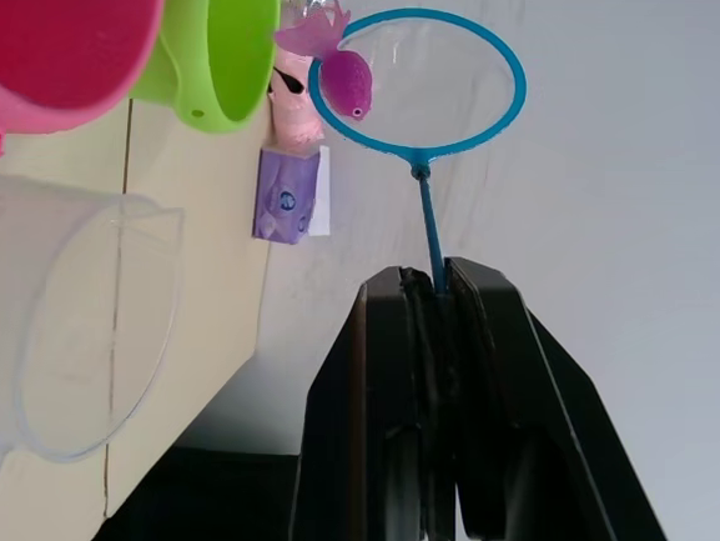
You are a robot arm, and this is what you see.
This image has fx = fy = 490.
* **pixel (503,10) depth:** 0.652m.
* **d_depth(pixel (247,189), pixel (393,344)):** 0.536m.
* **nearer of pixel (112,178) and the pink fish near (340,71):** The pink fish near (340,71).
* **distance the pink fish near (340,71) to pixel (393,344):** 0.125m.
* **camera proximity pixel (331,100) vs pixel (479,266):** Pixel (479,266).
